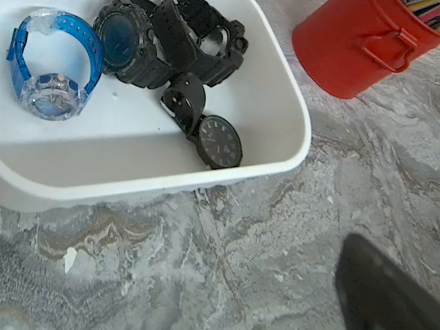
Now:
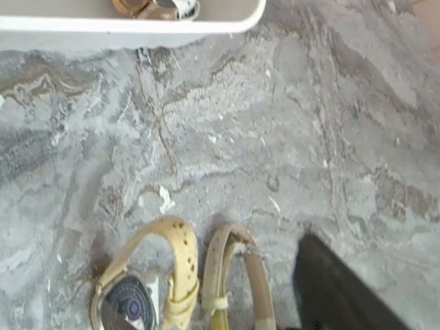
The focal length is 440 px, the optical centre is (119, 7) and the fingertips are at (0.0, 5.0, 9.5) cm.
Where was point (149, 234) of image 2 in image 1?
out of view
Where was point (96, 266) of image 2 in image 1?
out of view
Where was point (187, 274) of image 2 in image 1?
out of view
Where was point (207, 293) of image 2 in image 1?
out of view
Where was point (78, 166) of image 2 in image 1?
[147, 316]
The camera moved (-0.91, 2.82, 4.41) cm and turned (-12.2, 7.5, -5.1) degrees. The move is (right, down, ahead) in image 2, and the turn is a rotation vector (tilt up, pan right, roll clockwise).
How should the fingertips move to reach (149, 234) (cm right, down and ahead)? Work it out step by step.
Match in image 1: out of view, so can't triangulate
Estimated depth ≈ 19.6 cm
Right of the camera ≈ 1.3 cm
Down from the camera ≈ 9.4 cm
Offset = (right, down, depth) − fingertips = (1.3, 9.4, 19.6) − (0.0, 5.0, 9.5) = (1.3, 4.4, 10.1) cm
If I closed now, would that point be between the fingertips? no
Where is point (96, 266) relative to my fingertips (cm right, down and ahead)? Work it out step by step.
Match in image 1: out of view, so can't triangulate
Estimated depth ≈ 23.0 cm
Right of the camera ≈ -1.2 cm
Down from the camera ≈ 12.6 cm
Offset = (right, down, depth) − fingertips = (-1.2, 12.6, 23.0) − (0.0, 5.0, 9.5) = (-1.2, 7.6, 13.5) cm
If I closed now, would that point be between the fingertips? no
